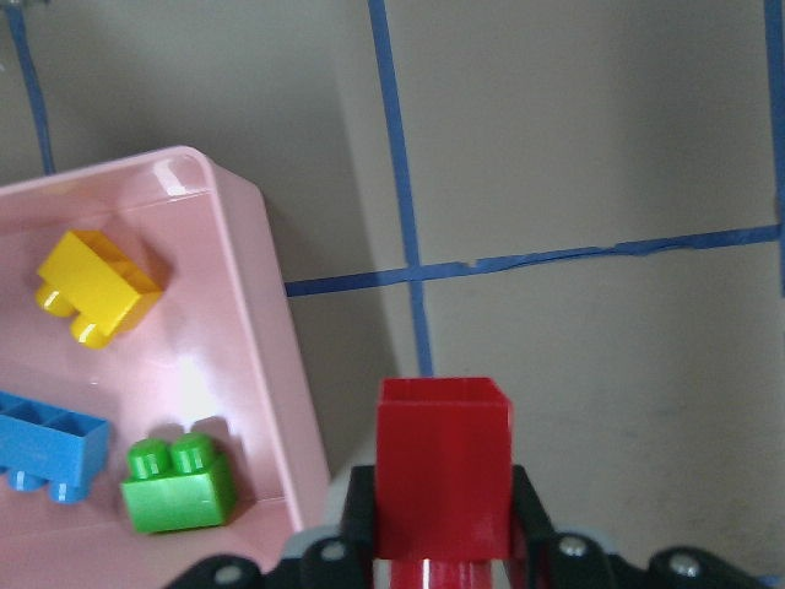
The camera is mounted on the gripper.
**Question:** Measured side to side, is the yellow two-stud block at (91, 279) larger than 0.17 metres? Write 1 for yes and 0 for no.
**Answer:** 0

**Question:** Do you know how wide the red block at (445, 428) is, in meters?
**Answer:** I'd say 0.031 metres.

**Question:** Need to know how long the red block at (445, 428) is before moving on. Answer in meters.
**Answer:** Somewhere around 0.046 metres.

